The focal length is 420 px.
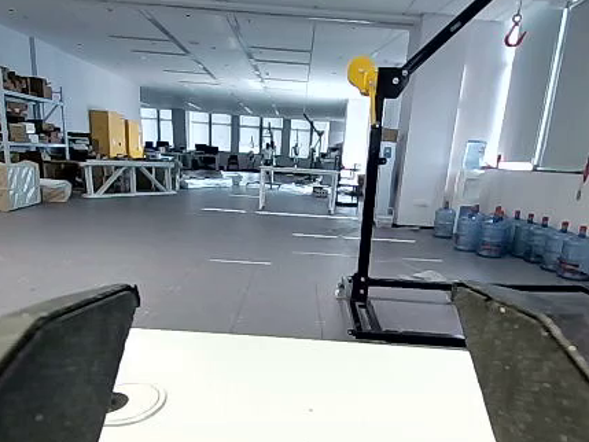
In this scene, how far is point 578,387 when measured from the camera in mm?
59

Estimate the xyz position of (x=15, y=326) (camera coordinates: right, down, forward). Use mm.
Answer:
(-45, 17, 65)

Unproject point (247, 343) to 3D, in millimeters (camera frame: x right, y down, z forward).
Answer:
(-47, 123, 404)

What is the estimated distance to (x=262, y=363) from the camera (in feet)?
1.215

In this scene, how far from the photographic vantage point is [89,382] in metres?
0.077

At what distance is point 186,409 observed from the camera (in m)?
0.298

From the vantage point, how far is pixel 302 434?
0.280 meters

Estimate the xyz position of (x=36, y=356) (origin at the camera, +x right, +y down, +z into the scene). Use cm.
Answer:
(-4.1, 2.1, 6.3)

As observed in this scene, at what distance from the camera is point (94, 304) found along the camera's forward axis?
81mm

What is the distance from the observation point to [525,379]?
70mm

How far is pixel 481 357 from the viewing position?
3.34 inches

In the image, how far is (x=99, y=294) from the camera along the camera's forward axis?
8.5 centimetres

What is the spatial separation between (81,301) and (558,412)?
0.084m
